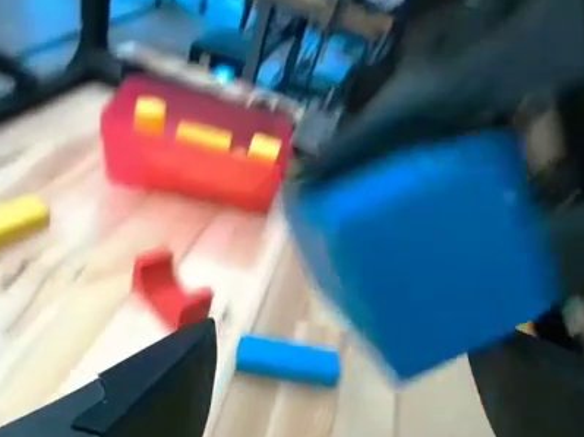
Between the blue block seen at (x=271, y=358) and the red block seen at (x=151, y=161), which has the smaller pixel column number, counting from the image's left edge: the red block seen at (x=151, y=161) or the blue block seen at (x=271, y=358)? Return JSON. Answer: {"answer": "the red block"}
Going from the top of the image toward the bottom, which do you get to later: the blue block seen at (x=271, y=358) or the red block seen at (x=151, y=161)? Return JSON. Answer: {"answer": "the blue block"}
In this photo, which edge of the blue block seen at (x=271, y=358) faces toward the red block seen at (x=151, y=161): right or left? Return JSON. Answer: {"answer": "left"}
